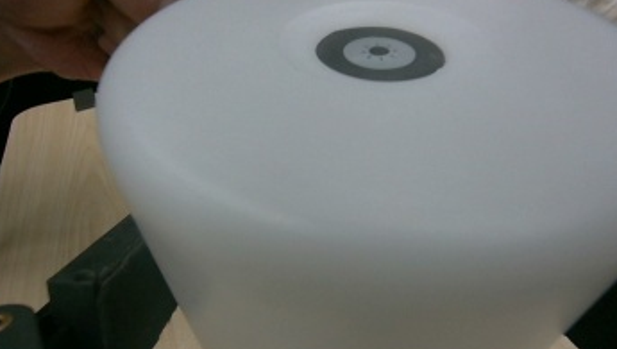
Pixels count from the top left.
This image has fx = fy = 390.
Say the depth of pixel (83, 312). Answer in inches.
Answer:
2.2 inches
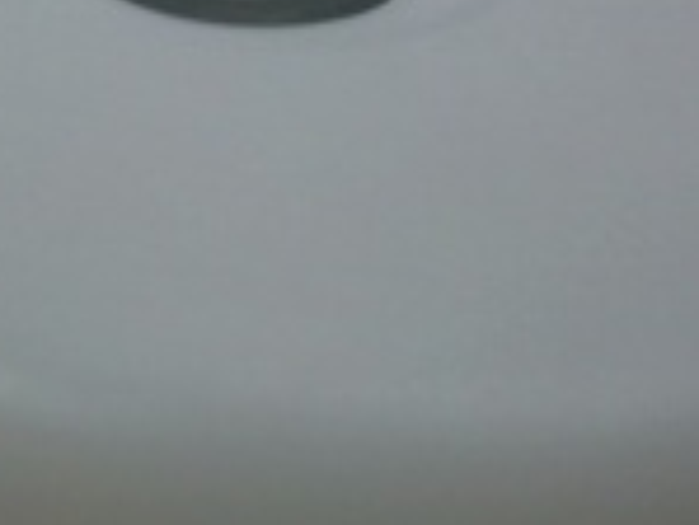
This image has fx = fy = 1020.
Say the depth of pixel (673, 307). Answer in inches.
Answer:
1.7 inches
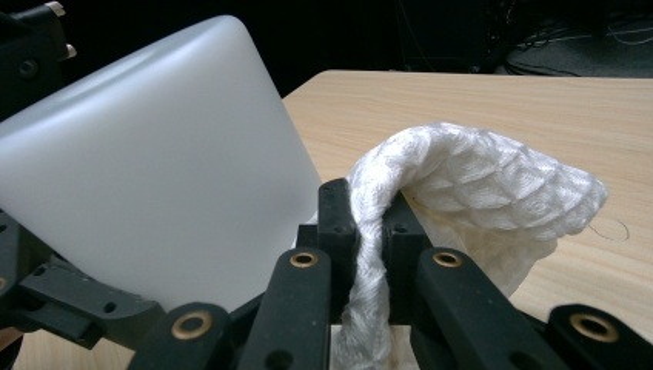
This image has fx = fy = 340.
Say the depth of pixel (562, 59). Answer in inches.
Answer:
58.6 inches
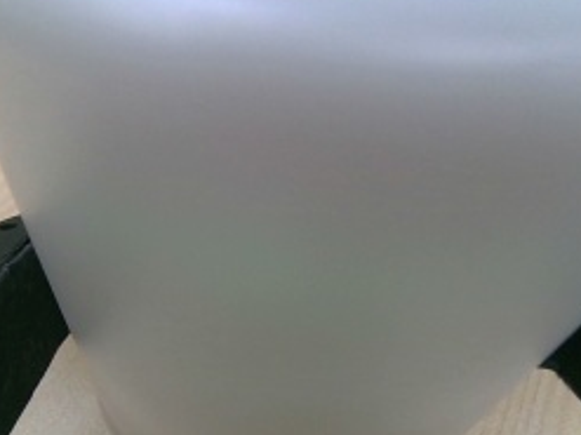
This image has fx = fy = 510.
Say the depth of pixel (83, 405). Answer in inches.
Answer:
5.1 inches
